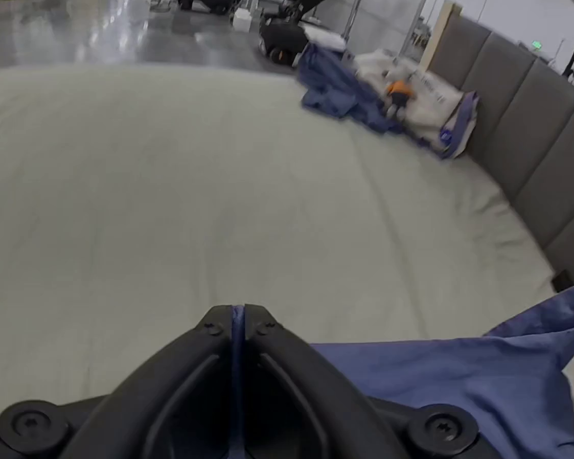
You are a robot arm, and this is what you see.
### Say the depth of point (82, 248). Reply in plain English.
Point (82, 248) appears at a camera distance of 0.246 m.

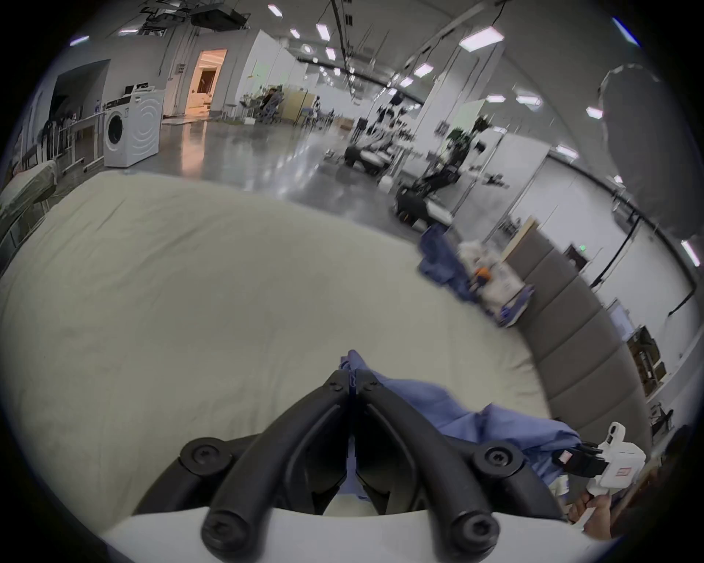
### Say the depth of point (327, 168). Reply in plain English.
Point (327, 168) appears at a camera distance of 2.845 m.

